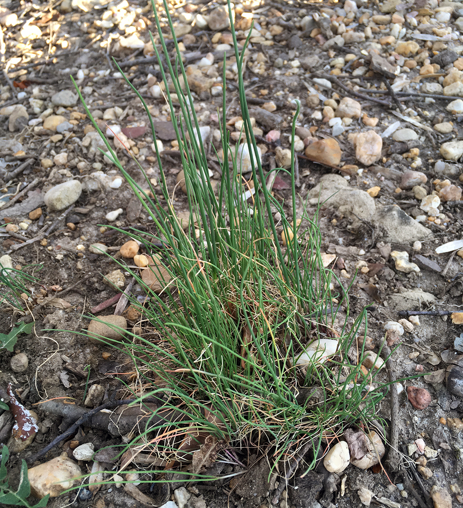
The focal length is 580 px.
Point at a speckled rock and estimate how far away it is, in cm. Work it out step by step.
Pixel: (107, 329)
Edges: (87, 333), (126, 324)
Size in the image = √((126 - 87)² + (333 - 324)²) = 40 px
Actual size ≈ 3.1 cm
Depth = focal length × actual size / size in the image = 580 × 3.1 / 40 = 45.0 cm
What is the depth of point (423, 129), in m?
0.599
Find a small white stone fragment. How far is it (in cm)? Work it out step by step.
Pixel: (318, 351)
Edges: (296, 362), (337, 342)
Size in the image = √((337 - 296)² + (362 - 342)²) = 46 px
Actual size ≈ 3.1 cm
Depth = focal length × actual size / size in the image = 580 × 3.1 / 46 = 39.1 cm
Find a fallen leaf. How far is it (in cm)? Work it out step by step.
Pixel: (21, 418)
Edges: (8, 384), (28, 437)
Size in the image = √((28 - 8)² + (437 - 384)²) = 57 px
Actual size ≈ 3.9 cm
Depth = focal length × actual size / size in the image = 580 × 3.9 / 57 = 39.7 cm
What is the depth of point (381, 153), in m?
0.584
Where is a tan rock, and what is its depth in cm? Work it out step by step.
Pixel: (53, 477)
Edges: (30, 486), (79, 467)
Size in the image = √((79 - 30)² + (486 - 467)²) = 53 px
Actual size ≈ 3.3 cm
Depth = focal length × actual size / size in the image = 580 × 3.3 / 53 = 36.1 cm
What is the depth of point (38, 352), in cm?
43.9
